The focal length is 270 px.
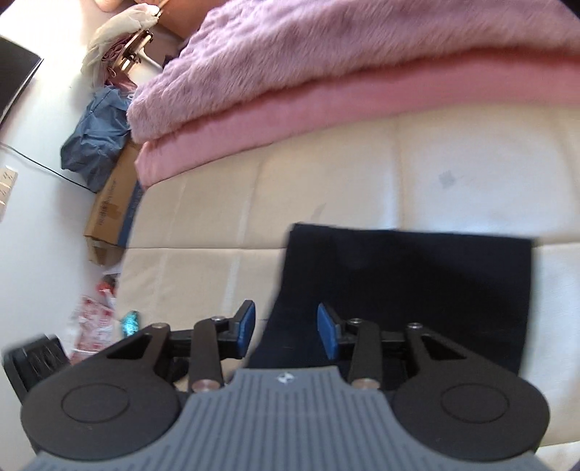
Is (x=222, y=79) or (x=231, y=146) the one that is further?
(x=231, y=146)

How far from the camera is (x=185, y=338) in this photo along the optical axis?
8.5 cm

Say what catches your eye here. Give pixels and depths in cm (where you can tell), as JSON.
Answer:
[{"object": "cardboard box", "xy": [112, 213], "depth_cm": 108.7}, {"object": "blue garment", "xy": [94, 144], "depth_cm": 95.0}, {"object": "pants", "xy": [417, 290]}]

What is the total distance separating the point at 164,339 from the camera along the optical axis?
78 mm

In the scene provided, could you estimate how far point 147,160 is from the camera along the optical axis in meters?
0.613

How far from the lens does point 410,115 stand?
267 millimetres

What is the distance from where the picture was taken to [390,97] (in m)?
0.282

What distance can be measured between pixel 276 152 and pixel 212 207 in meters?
0.134

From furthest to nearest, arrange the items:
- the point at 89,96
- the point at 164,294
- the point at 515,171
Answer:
the point at 89,96 → the point at 164,294 → the point at 515,171

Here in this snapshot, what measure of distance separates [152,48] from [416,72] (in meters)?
1.781

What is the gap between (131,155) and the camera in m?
1.139

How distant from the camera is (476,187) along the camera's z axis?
202mm

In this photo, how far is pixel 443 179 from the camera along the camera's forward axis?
225mm

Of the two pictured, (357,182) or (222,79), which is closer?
(357,182)

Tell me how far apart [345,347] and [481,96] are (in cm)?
31.1

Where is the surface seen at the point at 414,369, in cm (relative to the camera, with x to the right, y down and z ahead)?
(3.6, 3.6, 6.5)

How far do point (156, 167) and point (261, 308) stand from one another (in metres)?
0.482

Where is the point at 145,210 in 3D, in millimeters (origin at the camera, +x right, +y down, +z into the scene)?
(-341, -82, 585)
